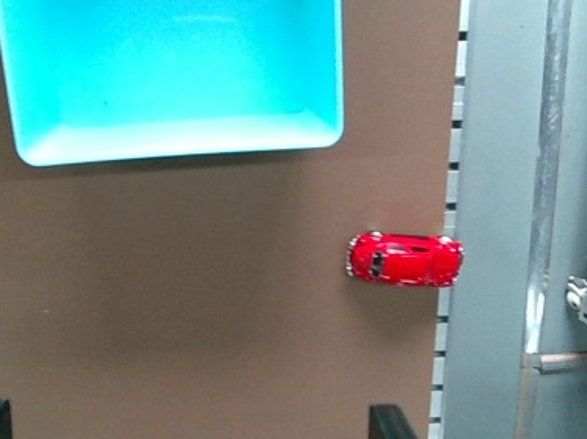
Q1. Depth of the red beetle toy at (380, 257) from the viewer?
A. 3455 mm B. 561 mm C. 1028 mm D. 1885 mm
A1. B. 561 mm

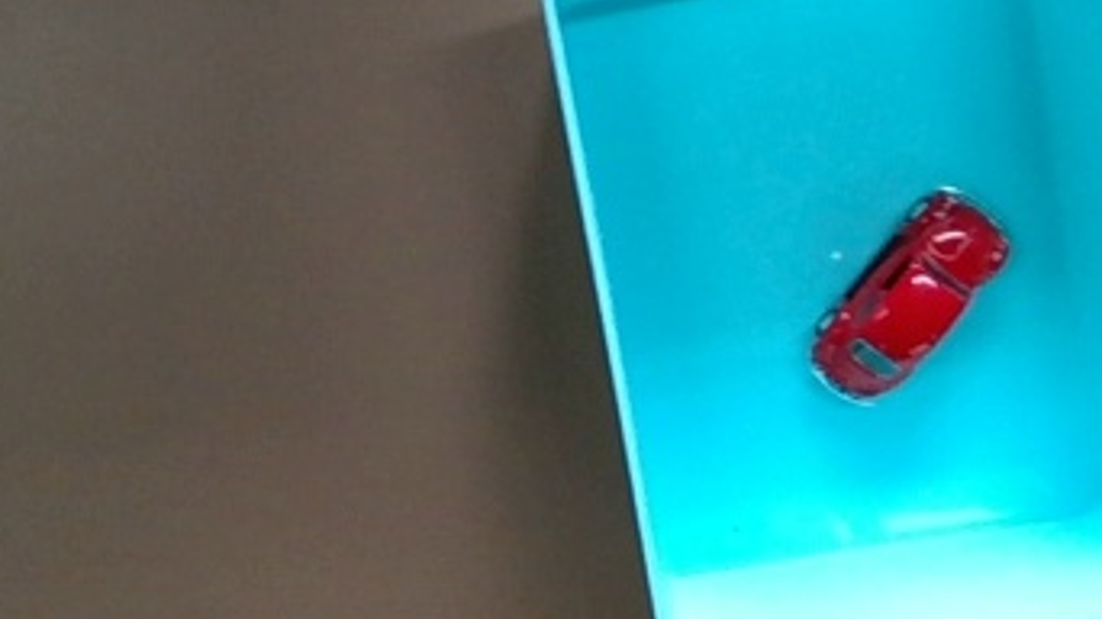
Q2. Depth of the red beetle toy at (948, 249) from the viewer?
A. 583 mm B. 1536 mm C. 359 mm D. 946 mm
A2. A. 583 mm

